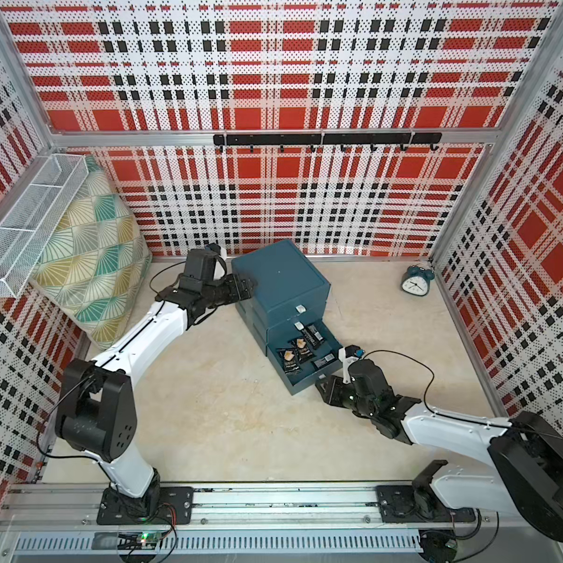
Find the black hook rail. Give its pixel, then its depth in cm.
(373, 139), 90.3 cm
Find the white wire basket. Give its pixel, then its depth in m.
(8, 259), 0.708 m
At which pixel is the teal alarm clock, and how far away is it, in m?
(417, 279), 1.093 m
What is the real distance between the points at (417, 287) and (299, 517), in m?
0.751
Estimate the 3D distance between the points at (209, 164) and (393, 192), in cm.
58.1
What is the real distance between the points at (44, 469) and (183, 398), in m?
0.349
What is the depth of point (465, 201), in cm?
106.4
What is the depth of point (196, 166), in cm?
101.4
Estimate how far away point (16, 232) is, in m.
0.752
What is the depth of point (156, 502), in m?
0.697
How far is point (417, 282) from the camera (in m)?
1.098
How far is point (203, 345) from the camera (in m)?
1.025
